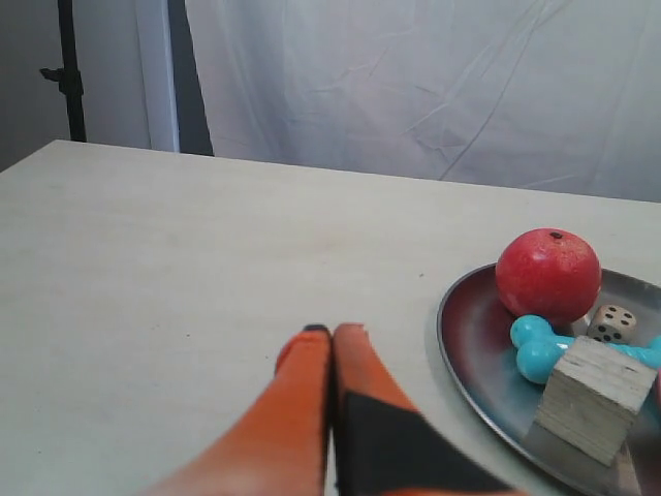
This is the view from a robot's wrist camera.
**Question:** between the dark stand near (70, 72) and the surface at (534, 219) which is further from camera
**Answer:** the dark stand near (70, 72)

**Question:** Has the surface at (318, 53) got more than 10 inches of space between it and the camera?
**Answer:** yes

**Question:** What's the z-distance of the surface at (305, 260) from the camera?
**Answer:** about 19.9 inches

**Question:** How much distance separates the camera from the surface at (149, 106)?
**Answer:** about 41.8 inches

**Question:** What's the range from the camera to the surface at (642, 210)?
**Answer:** about 26.9 inches

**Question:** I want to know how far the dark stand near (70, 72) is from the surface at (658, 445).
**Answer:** about 31.3 inches

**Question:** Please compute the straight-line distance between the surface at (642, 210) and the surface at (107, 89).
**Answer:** about 38.5 inches

